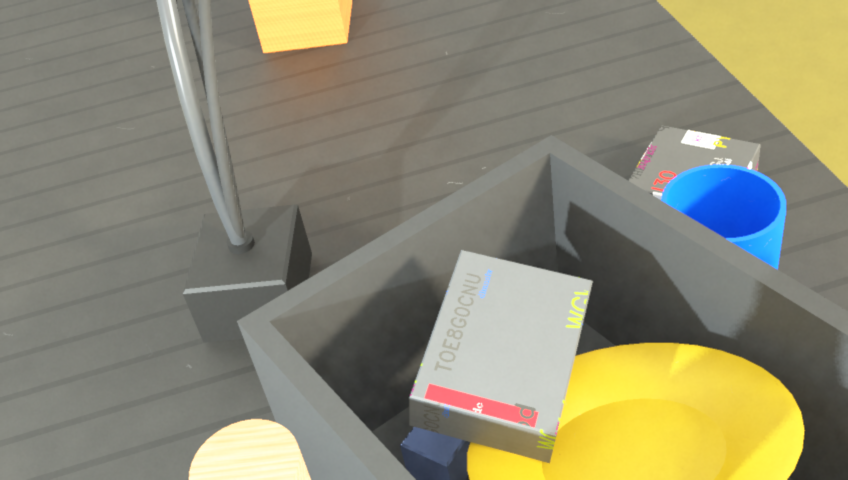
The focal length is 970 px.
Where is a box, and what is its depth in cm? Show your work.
Pixel: (501, 356)
Endpoints: (476, 443), (519, 264)
Size in pixels = sqrt((519 - 476)**2 + (443 - 264)**2) = 184 px
True size ~ 8.9 cm
Distance = focal length * true size / size in pixels = 970 * 8.9 / 184 = 46.9 cm
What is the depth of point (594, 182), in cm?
50.3
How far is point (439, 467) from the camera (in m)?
0.50
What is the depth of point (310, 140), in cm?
77.5
